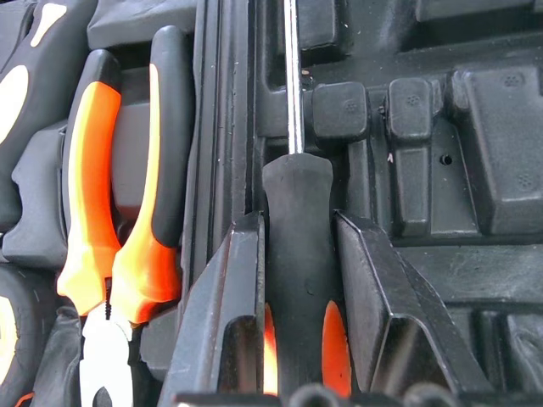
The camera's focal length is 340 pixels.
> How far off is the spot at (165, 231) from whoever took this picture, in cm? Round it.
11
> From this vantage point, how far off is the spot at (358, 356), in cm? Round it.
7
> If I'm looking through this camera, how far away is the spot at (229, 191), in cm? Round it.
10
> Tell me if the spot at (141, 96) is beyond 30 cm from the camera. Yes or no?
No
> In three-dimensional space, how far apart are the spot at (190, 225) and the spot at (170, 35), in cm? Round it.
7
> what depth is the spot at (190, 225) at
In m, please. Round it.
0.10
